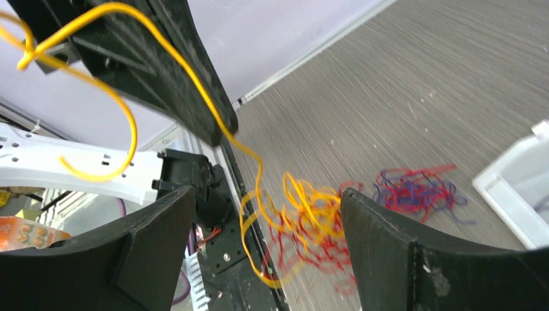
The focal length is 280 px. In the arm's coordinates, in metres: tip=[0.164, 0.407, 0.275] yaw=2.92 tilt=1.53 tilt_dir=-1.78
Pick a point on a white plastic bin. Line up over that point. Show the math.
White plastic bin: pixel (511, 184)
Where the gripper would land: (265, 192)
Offset right in the picture ~ 0.189 m
Offset up in the picture ~ 0.087 m
Picture right, in the arm's axes = (cos(yaw), sin(yaw)) = (cos(2.92), sin(2.92)) = (-0.976, 0.220)
Picture up, in the arm's axes = (-sin(yaw), cos(yaw)) = (-0.220, -0.976)
Move = offset right * picture right + offset up * picture up = 0.189 * (-0.976, 0.220) + 0.087 * (-0.220, -0.976) = (-0.204, -0.043) m
Target = tip + move = (0.164, 0.407) + (-0.204, -0.043) = (-0.040, 0.364) m
Distance to move = sqrt((-0.204)**2 + (-0.043)**2) = 0.208 m
Lined up before moving (within 0.02 m)? 0.208 >= 0.02, so no
